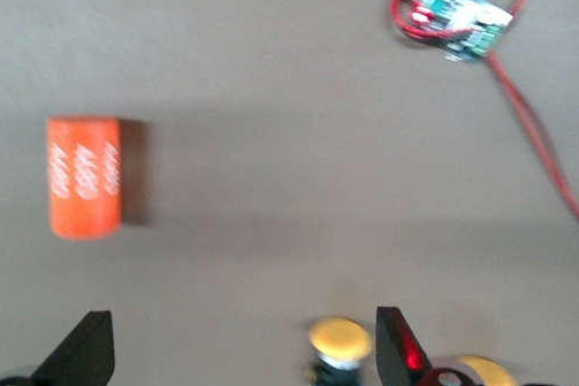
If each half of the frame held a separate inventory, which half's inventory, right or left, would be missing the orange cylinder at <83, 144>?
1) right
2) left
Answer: 1) right
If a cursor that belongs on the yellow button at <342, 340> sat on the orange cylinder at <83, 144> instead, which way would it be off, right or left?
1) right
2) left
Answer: 2) left
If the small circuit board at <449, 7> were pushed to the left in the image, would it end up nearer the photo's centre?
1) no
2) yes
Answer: 2) yes
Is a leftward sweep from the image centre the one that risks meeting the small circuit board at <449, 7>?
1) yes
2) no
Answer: 2) no
